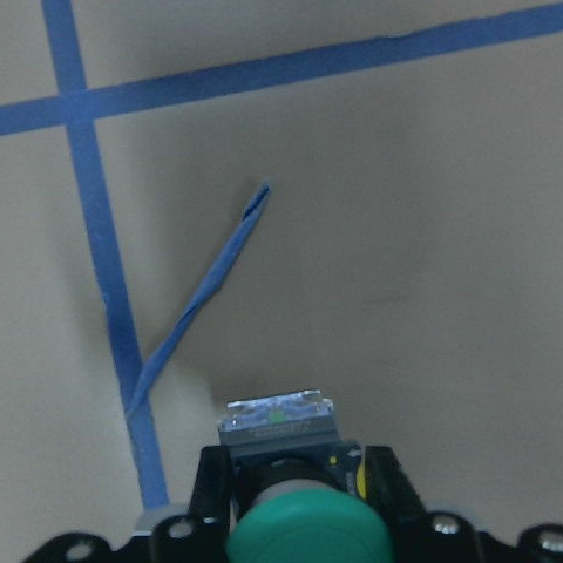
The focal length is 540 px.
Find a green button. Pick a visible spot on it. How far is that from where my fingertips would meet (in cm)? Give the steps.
Where the fingertips would meet: pixel (295, 478), depth ≈ 16.0 cm
Green button: pixel (307, 531), depth ≈ 11.1 cm
Forward = object depth − fingertip depth = 11.1 − 16.0 = -4.9 cm
Right of the fingertips ≈ -0.1 cm
Down from the fingertips ≈ -0.7 cm
Straight-line distance = √(forward² + right² + down²) = √((-4.9)² + (-0.1)² + (-0.7)²) = 5.0 cm
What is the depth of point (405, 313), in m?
0.197
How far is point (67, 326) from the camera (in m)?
0.195
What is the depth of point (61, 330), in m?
0.195
